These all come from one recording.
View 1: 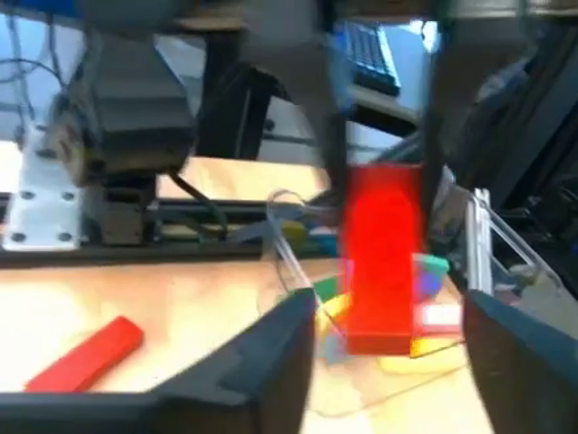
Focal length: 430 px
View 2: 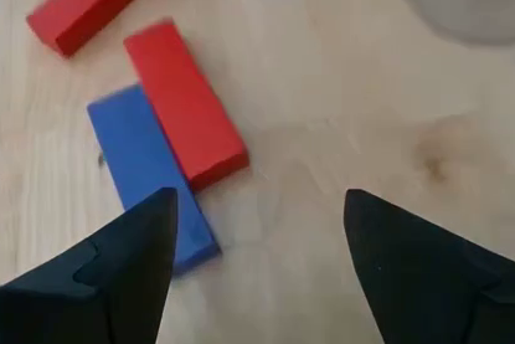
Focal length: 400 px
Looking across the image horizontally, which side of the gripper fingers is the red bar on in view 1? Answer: left
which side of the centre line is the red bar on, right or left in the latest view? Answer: left
